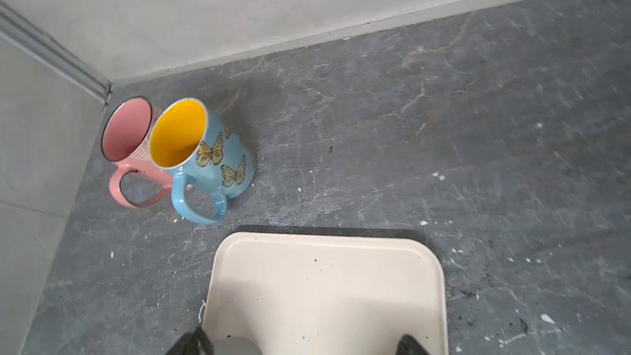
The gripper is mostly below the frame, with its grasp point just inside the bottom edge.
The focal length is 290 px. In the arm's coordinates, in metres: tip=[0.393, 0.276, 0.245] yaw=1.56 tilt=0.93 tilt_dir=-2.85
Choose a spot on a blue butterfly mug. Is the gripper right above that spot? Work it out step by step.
Blue butterfly mug: pixel (212, 157)
Where the gripper would land: (378, 325)
Error right in the picture ~ -0.155 m
Error up in the picture ~ 0.164 m
Picture right, in the arm's axes = (cos(yaw), sin(yaw)) = (cos(1.56), sin(1.56)) = (0.011, 1.000)
Picture up, in the arm's axes = (-sin(yaw), cos(yaw)) = (-1.000, 0.011)
Move = error right * picture right + error up * picture up = -0.155 * (0.011, 1.000) + 0.164 * (-1.000, 0.011) = (-0.166, -0.153) m
Goal = tip + move = (0.393, 0.276) + (-0.166, -0.153) = (0.227, 0.123) m
Length of the move = sqrt((-0.166)**2 + (-0.153)**2) = 0.226 m
Lined up (within 0.02 m)? 0.226 >= 0.02, so no
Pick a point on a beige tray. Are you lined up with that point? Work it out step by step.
Beige tray: pixel (325, 299)
Where the gripper would land: (378, 325)
Error right in the picture ~ -0.054 m
Error up in the picture ~ 0.024 m
Picture right, in the arm's axes = (cos(yaw), sin(yaw)) = (cos(1.56), sin(1.56)) = (0.011, 1.000)
Picture up, in the arm's axes = (-sin(yaw), cos(yaw)) = (-1.000, 0.011)
Move = error right * picture right + error up * picture up = -0.054 * (0.011, 1.000) + 0.024 * (-1.000, 0.011) = (-0.025, -0.054) m
Goal = tip + move = (0.393, 0.276) + (-0.025, -0.054) = (0.368, 0.222) m
Length of the move = sqrt((-0.025)**2 + (-0.054)**2) = 0.060 m
Lined up (within 0.02 m)? 0.060 >= 0.02, so no
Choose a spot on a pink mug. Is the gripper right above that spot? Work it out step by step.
Pink mug: pixel (127, 132)
Where the gripper would land: (378, 325)
Error right in the picture ~ -0.297 m
Error up in the picture ~ 0.226 m
Picture right, in the arm's axes = (cos(yaw), sin(yaw)) = (cos(1.56), sin(1.56)) = (0.011, 1.000)
Picture up, in the arm's axes = (-sin(yaw), cos(yaw)) = (-1.000, 0.011)
Move = error right * picture right + error up * picture up = -0.297 * (0.011, 1.000) + 0.226 * (-1.000, 0.011) = (-0.229, -0.295) m
Goal = tip + move = (0.393, 0.276) + (-0.229, -0.295) = (0.164, -0.019) m
Length of the move = sqrt((-0.229)**2 + (-0.295)**2) = 0.373 m
Lined up (within 0.02 m)? 0.373 >= 0.02, so no
